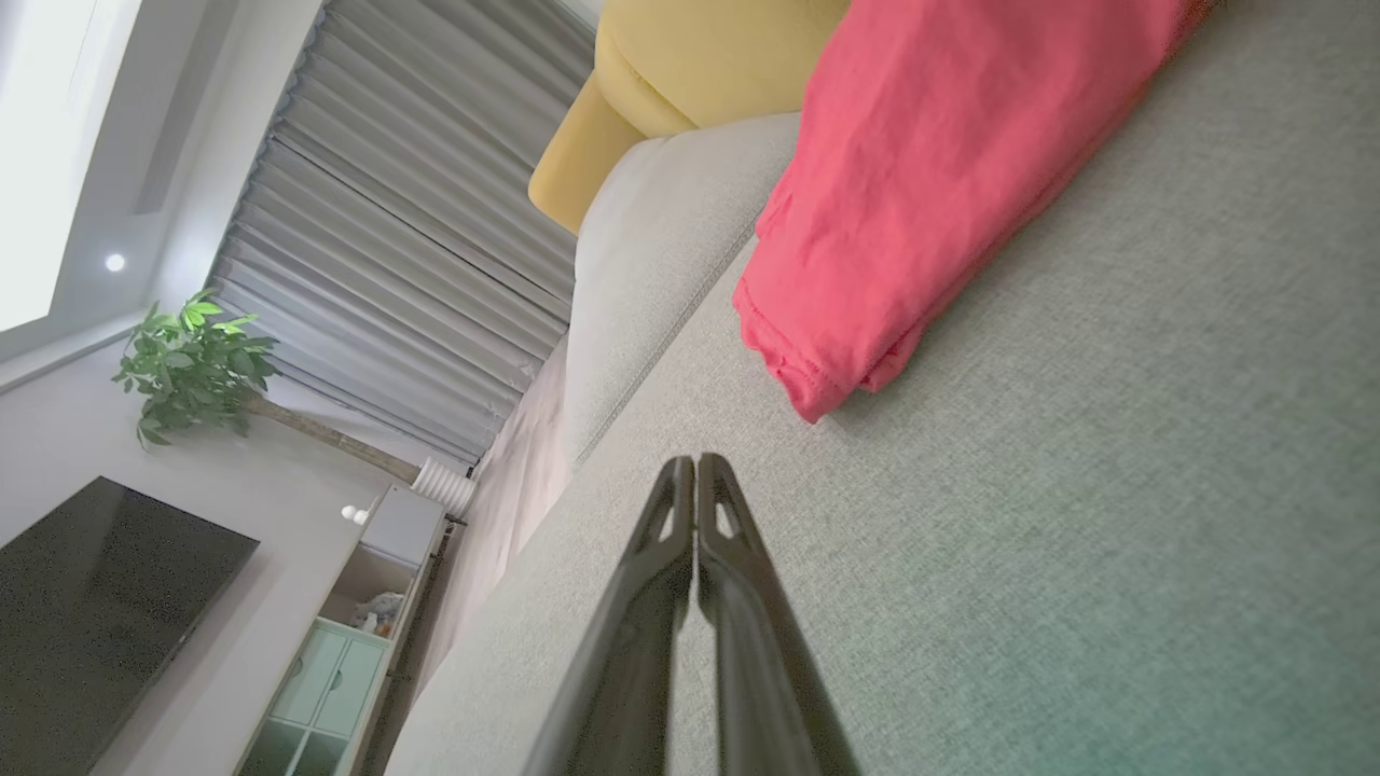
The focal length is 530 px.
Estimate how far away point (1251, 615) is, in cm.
9.9
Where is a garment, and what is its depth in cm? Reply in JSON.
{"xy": [926, 183], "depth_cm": 19.2}
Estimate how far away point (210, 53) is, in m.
2.631
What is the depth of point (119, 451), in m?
2.464
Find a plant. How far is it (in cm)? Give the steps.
Location: (194, 360)
Edges: (185, 302), (203, 428)
Size in pixels = √((203 - 185)² + (428 - 302)²) = 127 px
Actual size ≈ 68.3 cm
Depth = focal length × actual size / size in pixels = 530 × 68.3 / 127 = 285.0 cm
